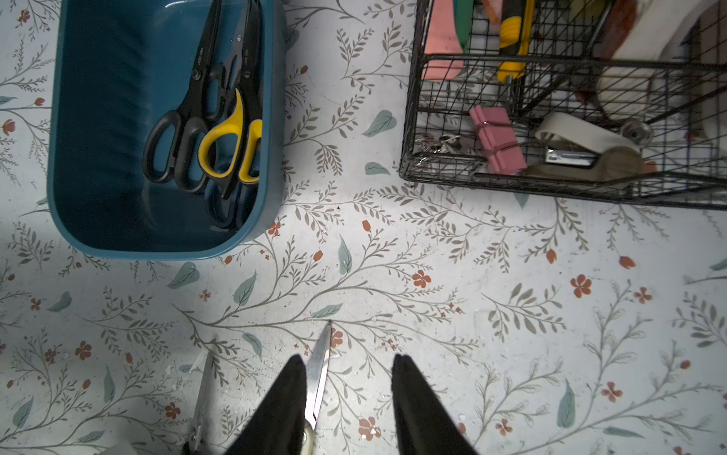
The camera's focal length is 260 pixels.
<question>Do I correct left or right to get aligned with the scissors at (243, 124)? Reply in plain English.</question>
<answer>The lateral correction needed for the scissors at (243, 124) is to the left.</answer>
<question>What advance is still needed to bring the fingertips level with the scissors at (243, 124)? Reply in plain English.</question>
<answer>In the pointing direction, the distance still to close between the jaws and the scissors at (243, 124) is 0.173 meters.</answer>
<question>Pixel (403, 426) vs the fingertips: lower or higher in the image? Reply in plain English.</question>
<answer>In the image, pixel (403, 426) appears lower than the fingertips.</answer>
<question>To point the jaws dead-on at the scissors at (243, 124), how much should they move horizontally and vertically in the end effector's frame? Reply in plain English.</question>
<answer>The sideways and vertical offset from the gripper's axis to the scissors at (243, 124) is 0.098 meters left and 0.061 meters up.</answer>
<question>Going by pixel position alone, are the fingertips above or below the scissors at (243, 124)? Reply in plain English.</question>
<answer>In the camera image, the fingertips are below the scissors at (243, 124).</answer>
